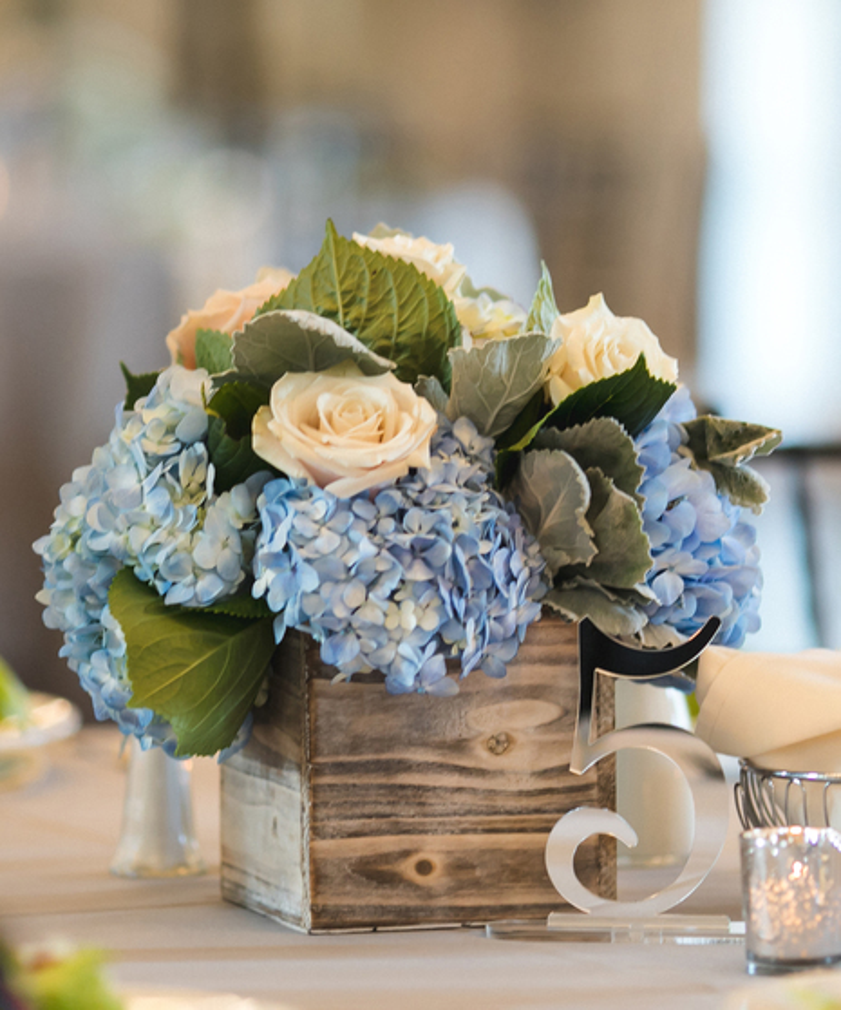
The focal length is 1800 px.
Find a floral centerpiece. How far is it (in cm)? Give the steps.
Position in the image: (389, 495)
Endpoints: (37, 549), (769, 429)
Apparent span = √((769 - 37)² + (549 - 429)²) = 742 px
Real span ≈ 34.7 cm
Distance from the camera = focal length · real span / apparent span = 1800 · 34.7 / 742 = 84.2 cm
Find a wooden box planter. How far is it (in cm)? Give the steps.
Position in the image: (411, 793)
Endpoints: (223, 829), (610, 761)
Apparent span = √((610 - 223)² + (829 - 761)²) = 393 px
Real span ≈ 18.8 cm
Distance from the camera = focal length · real span / apparent span = 1800 · 18.8 / 393 = 86.1 cm
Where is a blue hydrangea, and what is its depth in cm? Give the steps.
Position in the image: (143, 536)
Endpoints: (96, 714), (190, 373)
Apparent span = √((190 - 96)² + (714 - 373)²) = 354 px
Real span ≈ 16.5 cm
Distance from the camera = focal length · real span / apparent span = 1800 · 16.5 / 354 = 83.9 cm
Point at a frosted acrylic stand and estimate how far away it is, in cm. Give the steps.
Position in the image: (617, 828)
Endpoints: (624, 940), (646, 650)
Apparent span = √((646 - 624)² + (940 - 650)²) = 291 px
Real span ≈ 13.6 cm
Distance from the camera = focal length · real span / apparent span = 1800 · 13.6 / 291 = 84.1 cm
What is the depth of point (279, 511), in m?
0.807
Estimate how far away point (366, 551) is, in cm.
79.2
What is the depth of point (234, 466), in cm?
84.3
